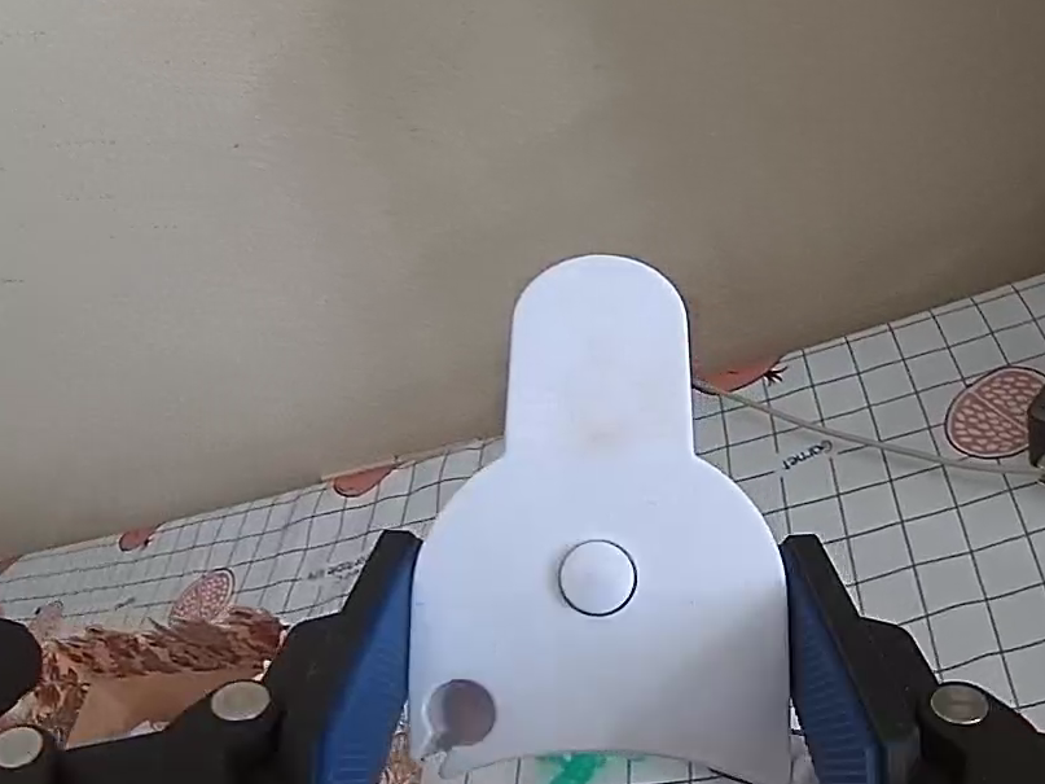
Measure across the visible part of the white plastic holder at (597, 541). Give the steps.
True size ≈ 4.6 cm
Edge pixels: (442, 511), (766, 526)
Size in the image = √((766 - 442)² + (526 - 511)²) = 324 px
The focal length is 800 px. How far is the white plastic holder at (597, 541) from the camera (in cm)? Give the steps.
Distance from the camera = focal length · true size / size in the image = 800 · 4.6 / 324 = 11.4 cm
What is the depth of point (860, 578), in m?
0.36
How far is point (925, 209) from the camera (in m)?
0.50
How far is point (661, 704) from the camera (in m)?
0.10
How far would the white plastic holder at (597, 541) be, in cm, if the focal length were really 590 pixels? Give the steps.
Distance from the camera = focal length · true size / size in the image = 590 · 4.6 / 324 = 8.4 cm
